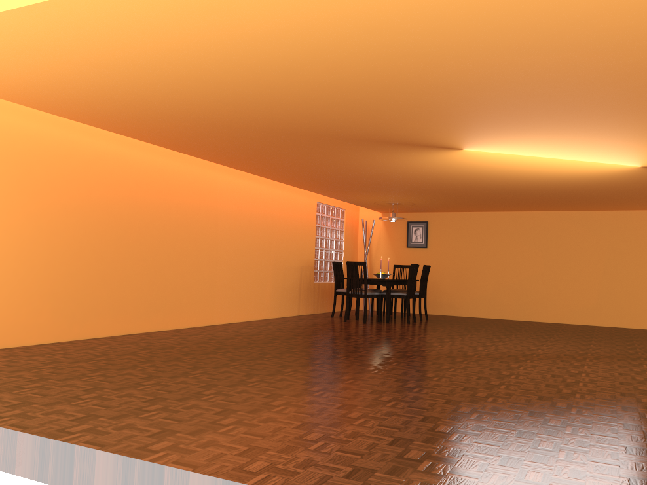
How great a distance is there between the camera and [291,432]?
2.39 metres

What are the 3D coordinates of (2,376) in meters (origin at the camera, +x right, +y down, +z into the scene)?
(-1.81, 0.76, 3.30)

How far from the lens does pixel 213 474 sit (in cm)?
188

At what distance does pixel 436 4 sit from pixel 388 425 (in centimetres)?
176

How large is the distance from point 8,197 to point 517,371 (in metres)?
3.94

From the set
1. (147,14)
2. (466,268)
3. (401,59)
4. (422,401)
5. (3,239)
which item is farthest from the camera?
(466,268)

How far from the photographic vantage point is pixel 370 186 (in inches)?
278

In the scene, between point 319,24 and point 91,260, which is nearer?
point 319,24

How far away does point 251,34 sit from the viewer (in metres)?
2.60

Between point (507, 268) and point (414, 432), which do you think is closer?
point (414, 432)

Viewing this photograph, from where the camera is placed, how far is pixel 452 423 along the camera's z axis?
2.63 meters

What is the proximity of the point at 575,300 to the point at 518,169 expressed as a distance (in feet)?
13.0

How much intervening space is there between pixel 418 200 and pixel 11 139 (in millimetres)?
5388

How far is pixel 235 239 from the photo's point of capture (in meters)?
6.97

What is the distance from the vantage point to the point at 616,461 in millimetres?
2165

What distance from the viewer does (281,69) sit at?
9.98 ft

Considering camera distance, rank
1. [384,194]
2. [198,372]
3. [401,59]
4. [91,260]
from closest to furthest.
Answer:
[401,59], [198,372], [91,260], [384,194]

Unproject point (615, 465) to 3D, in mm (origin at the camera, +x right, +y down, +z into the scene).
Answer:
(1065, 813, 2118)

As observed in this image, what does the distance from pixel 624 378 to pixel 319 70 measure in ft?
9.71

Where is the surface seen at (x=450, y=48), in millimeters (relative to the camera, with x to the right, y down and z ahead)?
(587, -897, 2668)

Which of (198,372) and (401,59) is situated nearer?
(401,59)

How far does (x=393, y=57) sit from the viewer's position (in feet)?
9.25

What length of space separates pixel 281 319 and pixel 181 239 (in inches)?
84.8
